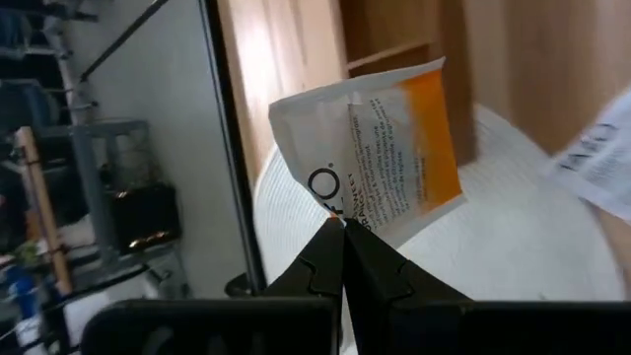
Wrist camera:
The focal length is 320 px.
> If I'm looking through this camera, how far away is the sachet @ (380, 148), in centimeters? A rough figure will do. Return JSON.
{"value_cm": 12}
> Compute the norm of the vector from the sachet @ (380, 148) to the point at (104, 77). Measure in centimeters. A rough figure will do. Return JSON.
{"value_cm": 400}
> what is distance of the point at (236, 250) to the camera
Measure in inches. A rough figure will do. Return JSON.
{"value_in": 85}
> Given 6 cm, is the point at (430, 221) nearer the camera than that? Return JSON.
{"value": false}
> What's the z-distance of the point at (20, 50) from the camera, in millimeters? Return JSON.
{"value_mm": 3304}
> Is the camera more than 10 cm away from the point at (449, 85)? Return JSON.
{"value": true}
